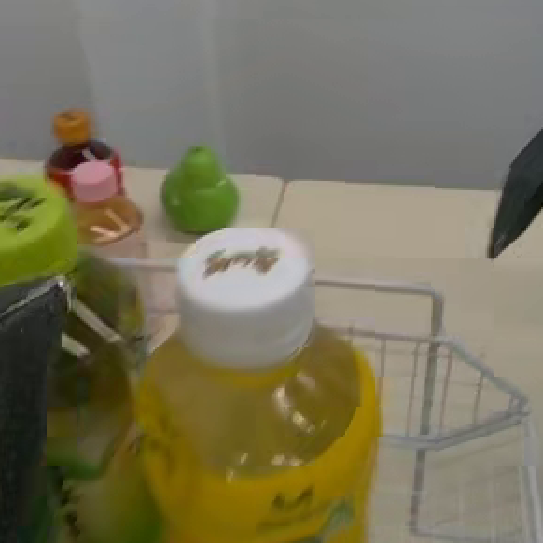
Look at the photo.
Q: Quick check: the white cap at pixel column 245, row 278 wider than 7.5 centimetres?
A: no
